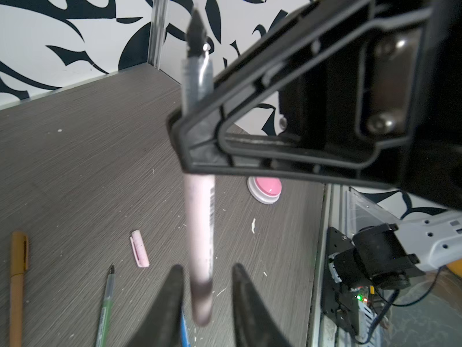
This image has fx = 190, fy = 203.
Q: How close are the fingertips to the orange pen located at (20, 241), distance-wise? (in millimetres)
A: About 318 mm straight-line.
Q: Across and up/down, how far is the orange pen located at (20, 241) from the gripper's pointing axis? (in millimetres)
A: It's 258 mm to the left and 123 mm down in the gripper's frame.
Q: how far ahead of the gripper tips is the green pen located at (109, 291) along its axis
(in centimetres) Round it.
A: Approximately 11 cm.
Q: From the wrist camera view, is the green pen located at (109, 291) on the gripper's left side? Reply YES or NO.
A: YES.
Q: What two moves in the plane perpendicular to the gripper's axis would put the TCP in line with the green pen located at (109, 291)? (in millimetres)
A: In the end effector's frame, pointing the fingers straight at the green pen located at (109, 291) calls for a shift of 135 mm to the left and 184 mm down.
